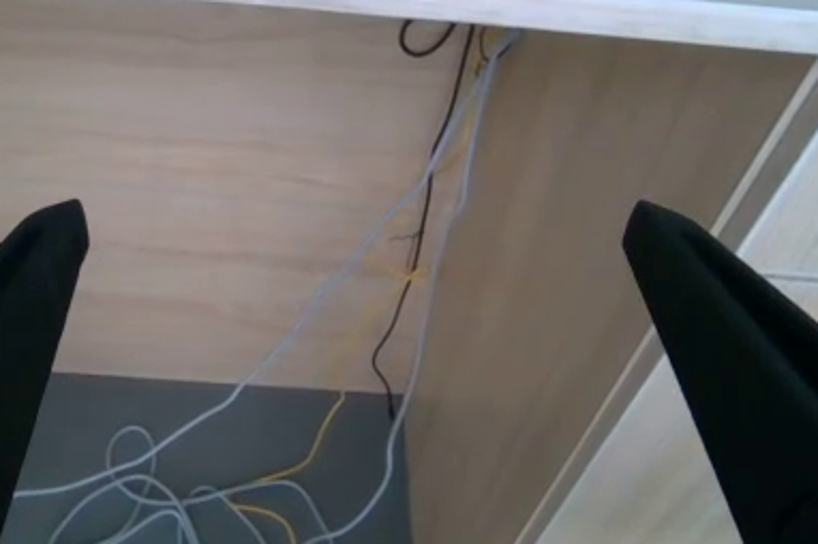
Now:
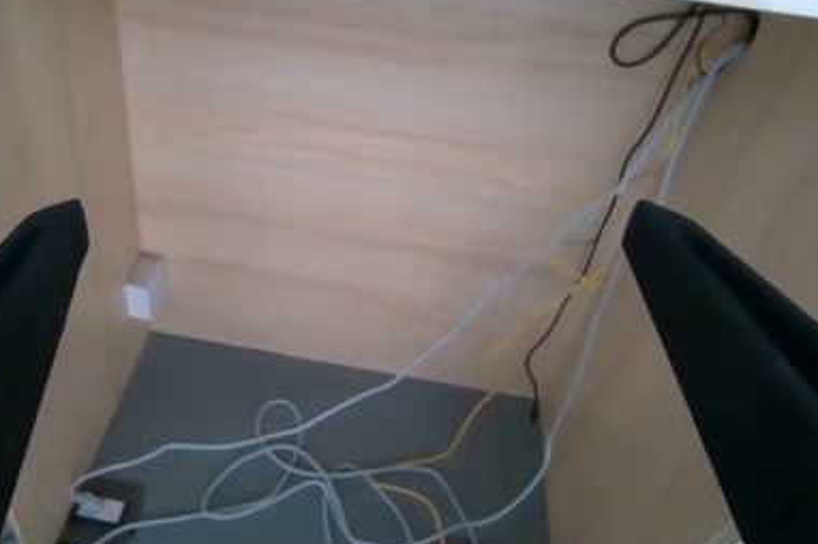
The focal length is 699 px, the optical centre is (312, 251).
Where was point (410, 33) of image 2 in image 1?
[185, 37]
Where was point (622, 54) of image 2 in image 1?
[411, 44]
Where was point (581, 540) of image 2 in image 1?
[430, 540]
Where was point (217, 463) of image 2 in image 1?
[63, 505]
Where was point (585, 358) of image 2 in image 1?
[426, 353]
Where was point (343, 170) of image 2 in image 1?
[150, 184]
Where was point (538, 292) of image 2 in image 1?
[374, 290]
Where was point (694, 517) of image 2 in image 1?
[504, 517]
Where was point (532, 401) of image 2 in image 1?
[386, 397]
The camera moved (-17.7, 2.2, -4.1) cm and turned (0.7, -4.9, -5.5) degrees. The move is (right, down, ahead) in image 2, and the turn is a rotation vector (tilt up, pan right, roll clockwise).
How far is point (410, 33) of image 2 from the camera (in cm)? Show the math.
Match in image 1: (185, 37)
Lens distortion: small
Without the rotation = (185, 37) rotated by (-0.7, 4.9, 5.5) degrees = (267, 40)
Parallax in x = 267 - 410 = -143 px
Pixels from centre = 267 - 312 = -45 px
Depth = (focal length * move right - pixels from centre * move ahead) / parallax = (699 * (-17.7) - (-45) * (-4.1)) / (-143) = (-12372.3 - 184.5) / (-143) = -12556.8 / (-143) = 87.8 cm
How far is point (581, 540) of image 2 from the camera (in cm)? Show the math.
Match in image 1: (430, 540)
Lens distortion: small
Without the rotation = (430, 540) rotated by (-0.7, 4.9, 5.5) degrees = (464, 568)
Parallax in x = 464 - 581 = -117 px
Pixels from centre = 464 - 312 = 152 px
Depth = (focal length * move right - pixels from centre * move ahead) / parallax = (699 * (-17.7) - 152 * (-4.1)) / (-117) = (-12372.3 - (-623.2)) / (-117) = -11749.1 / (-117) = 100.4 cm
